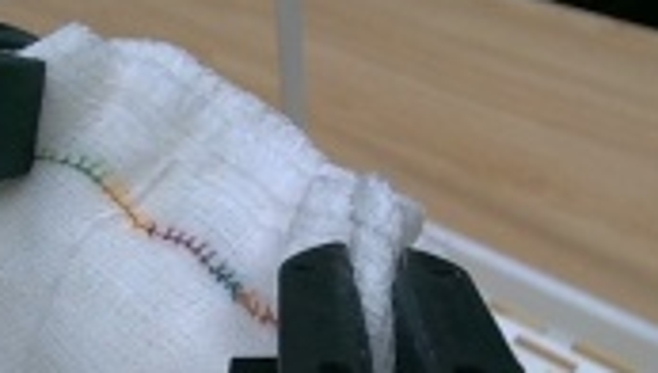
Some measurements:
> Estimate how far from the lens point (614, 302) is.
Estimated at 301 millimetres.
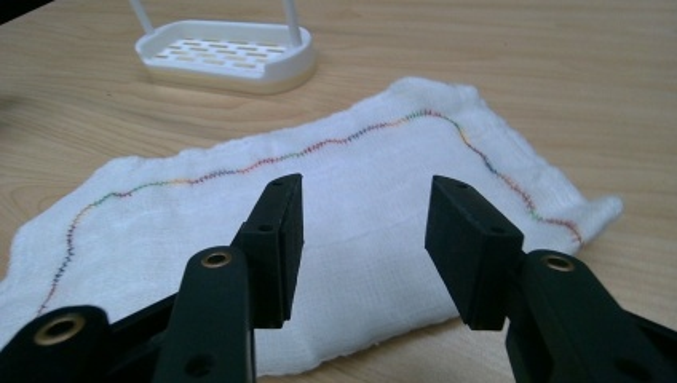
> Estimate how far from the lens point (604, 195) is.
Estimated at 167 millimetres.
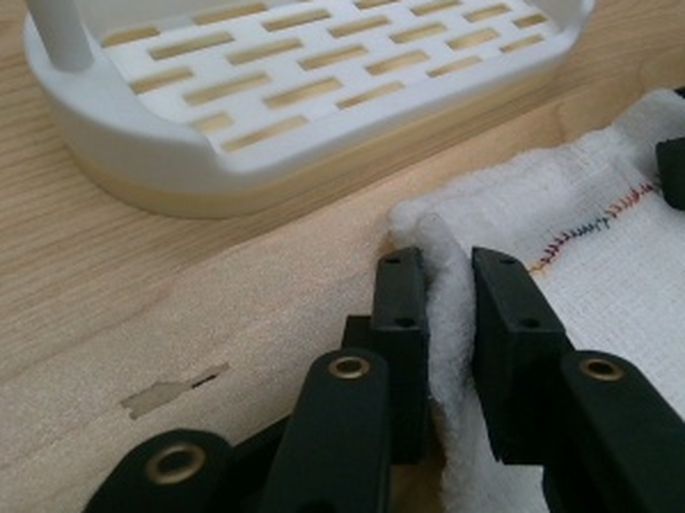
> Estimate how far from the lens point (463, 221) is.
Estimated at 110 millimetres.
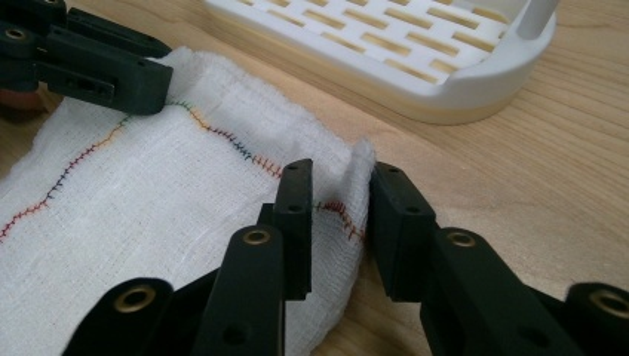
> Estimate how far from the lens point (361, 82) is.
Estimated at 128 millimetres.
